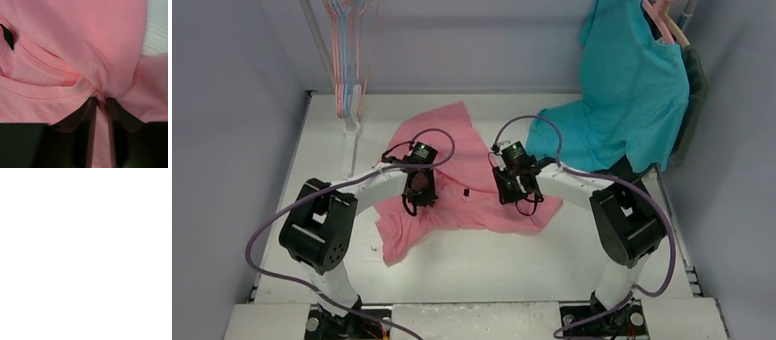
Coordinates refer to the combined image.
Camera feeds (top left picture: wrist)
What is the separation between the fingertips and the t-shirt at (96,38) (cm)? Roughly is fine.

6

